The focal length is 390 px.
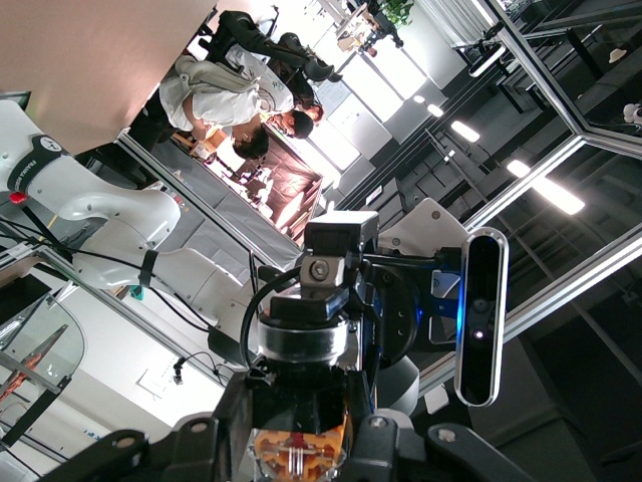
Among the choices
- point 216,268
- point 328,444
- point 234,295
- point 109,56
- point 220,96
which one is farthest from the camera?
point 220,96

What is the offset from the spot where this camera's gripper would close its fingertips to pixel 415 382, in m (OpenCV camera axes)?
(0.081, 0.043, 0.134)

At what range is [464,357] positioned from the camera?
0.20 metres

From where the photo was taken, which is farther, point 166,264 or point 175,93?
point 175,93

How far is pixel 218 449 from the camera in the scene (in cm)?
10.6

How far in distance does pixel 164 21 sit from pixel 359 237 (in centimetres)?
117.0

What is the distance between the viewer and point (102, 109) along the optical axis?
115.1 centimetres

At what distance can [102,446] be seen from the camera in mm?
106

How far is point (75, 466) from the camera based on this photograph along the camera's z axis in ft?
0.32

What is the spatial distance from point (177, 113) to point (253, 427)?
2.49 metres

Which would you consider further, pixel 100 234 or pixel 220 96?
pixel 220 96

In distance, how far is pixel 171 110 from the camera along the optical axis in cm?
229.0

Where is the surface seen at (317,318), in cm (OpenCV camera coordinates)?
(-0.3, 2.8, 14.8)

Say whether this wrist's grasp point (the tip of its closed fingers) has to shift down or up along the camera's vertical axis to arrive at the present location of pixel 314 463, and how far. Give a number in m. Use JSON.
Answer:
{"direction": "down", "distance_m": 0.018}

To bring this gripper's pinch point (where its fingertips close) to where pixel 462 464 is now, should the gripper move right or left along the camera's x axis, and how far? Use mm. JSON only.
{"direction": "right", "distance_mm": 45}

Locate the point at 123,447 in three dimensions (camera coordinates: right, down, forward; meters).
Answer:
(-0.054, 0.055, 0.104)

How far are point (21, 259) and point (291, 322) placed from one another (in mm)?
1840

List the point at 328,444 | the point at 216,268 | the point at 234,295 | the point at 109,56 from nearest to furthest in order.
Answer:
the point at 328,444 → the point at 234,295 → the point at 216,268 → the point at 109,56

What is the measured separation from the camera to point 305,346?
0.469 feet

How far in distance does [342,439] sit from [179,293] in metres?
0.67

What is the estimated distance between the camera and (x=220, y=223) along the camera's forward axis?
1.58m

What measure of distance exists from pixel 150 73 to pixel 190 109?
3.676ft

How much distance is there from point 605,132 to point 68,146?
160.0cm

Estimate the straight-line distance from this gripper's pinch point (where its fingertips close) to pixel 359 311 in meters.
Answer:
0.04

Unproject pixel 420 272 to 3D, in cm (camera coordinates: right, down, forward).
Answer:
(5.9, 1.7, 23.6)

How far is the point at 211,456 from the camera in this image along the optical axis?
0.10 metres

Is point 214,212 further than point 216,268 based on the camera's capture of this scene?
Yes
